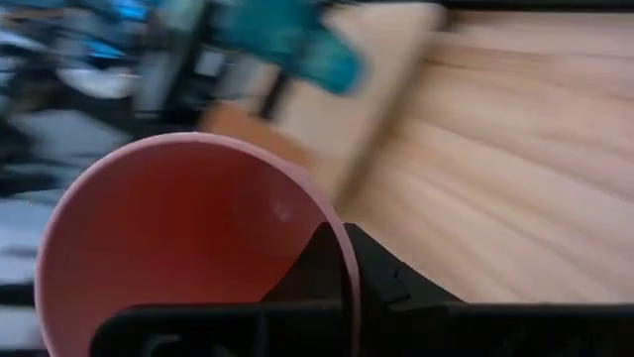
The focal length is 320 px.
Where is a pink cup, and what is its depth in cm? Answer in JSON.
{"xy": [185, 219], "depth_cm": 11.8}
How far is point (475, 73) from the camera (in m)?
0.337
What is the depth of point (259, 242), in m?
0.146
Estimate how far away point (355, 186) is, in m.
0.424
